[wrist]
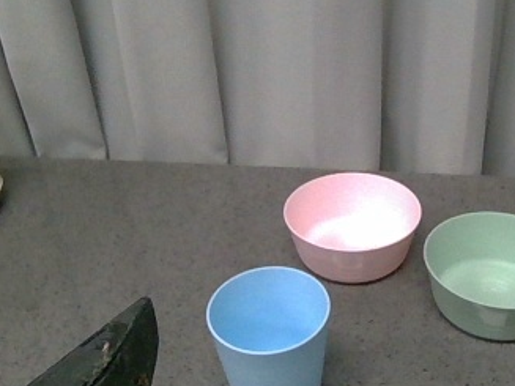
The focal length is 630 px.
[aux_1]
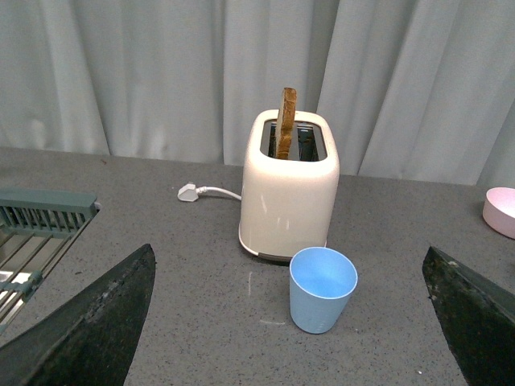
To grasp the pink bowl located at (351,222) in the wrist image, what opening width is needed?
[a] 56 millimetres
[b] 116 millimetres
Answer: [b] 116 millimetres
